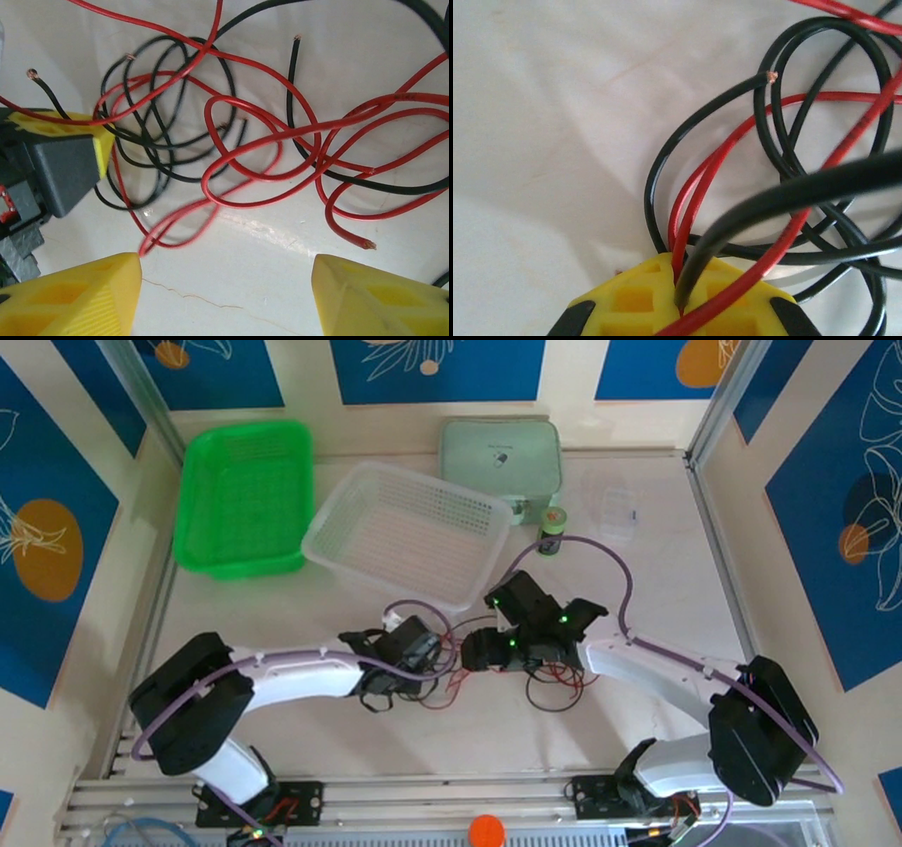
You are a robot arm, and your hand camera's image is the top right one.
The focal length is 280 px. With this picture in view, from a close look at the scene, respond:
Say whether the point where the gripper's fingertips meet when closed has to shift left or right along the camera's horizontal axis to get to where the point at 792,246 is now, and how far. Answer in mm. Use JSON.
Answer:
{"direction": "right", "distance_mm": 38}

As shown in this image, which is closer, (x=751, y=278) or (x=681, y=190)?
(x=751, y=278)

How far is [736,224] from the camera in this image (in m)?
0.05

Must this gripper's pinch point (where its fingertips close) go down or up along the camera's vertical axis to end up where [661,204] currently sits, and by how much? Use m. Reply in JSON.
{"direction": "up", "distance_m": 0.022}

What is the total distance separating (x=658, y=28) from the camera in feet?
0.31

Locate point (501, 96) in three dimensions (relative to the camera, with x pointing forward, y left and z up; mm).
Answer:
(95, 61, 25)

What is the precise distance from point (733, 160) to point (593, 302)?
62 millimetres

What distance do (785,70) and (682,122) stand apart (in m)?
0.04

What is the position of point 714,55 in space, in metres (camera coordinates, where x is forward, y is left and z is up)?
(0.096, -0.013, 0.039)

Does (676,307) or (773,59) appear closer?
(676,307)

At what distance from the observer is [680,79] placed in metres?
0.10

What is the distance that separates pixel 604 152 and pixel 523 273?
52mm

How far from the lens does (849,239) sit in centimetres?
9.3

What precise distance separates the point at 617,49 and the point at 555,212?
6.1cm

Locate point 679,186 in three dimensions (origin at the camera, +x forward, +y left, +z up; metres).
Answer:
(0.097, 0.000, -0.007)

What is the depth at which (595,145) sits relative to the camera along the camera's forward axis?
9.6 centimetres

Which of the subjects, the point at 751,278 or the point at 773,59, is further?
the point at 773,59

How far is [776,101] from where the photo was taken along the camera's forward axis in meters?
0.09

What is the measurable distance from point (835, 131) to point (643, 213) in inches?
2.92

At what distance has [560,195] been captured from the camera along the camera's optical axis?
9.7 centimetres

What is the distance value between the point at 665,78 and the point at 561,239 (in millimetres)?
68

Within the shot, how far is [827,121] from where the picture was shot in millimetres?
97

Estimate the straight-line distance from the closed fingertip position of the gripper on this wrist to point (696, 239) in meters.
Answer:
0.01

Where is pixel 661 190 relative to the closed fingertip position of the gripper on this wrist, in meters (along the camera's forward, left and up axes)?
(0.004, 0.008, 0.027)

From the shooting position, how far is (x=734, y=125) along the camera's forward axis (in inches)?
3.81
